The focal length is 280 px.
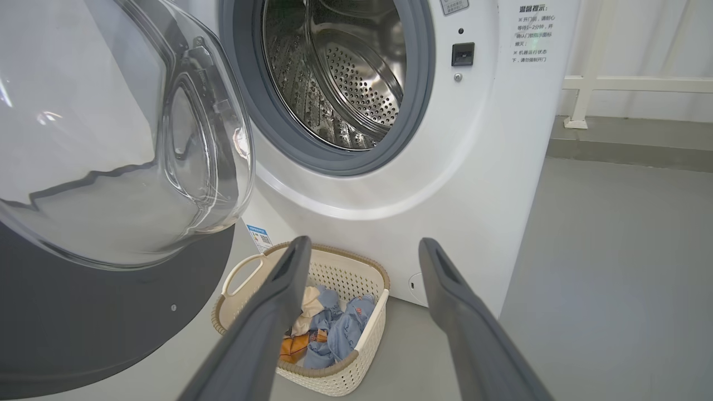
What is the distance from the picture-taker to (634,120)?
0.933m

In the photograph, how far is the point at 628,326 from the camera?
0.452 meters

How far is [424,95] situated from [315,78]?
429mm

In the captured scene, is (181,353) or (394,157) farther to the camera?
(181,353)

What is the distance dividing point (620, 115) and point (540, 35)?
1.082m

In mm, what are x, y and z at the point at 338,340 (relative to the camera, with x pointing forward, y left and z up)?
(430, 25, -222)

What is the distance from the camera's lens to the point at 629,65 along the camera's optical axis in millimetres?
823

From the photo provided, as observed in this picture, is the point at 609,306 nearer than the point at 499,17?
No

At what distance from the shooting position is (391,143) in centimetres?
37.2

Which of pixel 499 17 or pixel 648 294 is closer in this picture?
pixel 499 17

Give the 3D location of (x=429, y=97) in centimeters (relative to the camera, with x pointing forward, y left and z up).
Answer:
(31.8, -8.6, 11.6)

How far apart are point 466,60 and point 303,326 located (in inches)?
18.21

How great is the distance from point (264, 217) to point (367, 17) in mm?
485

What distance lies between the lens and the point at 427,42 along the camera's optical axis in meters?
0.285

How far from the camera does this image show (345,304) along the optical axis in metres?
0.562

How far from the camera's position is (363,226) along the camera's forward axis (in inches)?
18.56

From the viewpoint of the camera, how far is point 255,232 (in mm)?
667

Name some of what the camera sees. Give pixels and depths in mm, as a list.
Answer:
- basket (356,365): 373 mm
